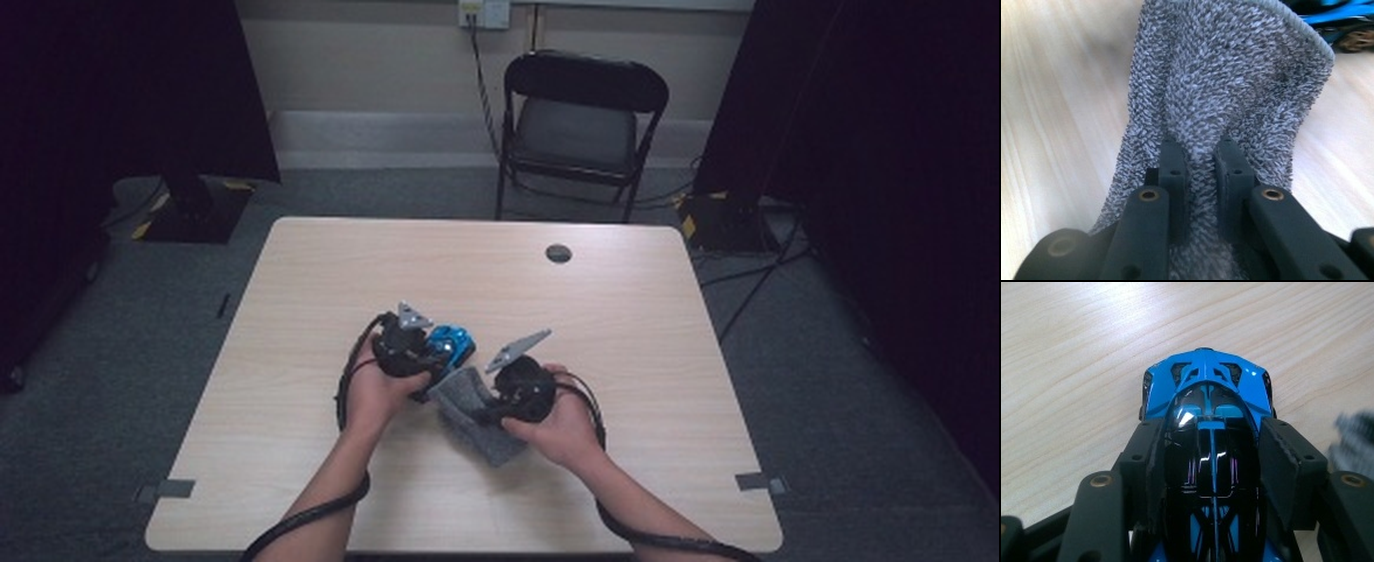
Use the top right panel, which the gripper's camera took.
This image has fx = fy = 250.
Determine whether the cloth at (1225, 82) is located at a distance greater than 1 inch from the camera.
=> Yes
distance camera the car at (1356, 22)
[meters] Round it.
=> 0.14 meters
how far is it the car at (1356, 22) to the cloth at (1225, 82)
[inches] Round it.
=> 4 inches
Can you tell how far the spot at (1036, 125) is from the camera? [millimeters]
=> 177 millimeters
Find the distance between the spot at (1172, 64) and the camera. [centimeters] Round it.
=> 9 centimeters
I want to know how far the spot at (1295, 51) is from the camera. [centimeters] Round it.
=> 8 centimeters
